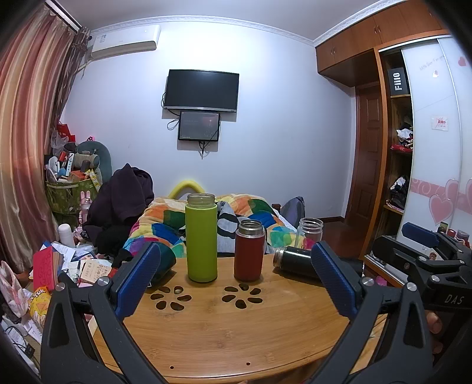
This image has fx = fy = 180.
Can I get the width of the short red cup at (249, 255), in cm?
6.1
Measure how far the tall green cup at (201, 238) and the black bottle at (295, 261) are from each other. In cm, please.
20.8
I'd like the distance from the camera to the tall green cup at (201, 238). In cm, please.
33.0
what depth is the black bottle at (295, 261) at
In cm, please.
36.2
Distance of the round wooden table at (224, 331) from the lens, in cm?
21.7
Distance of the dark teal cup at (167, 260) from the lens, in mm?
336
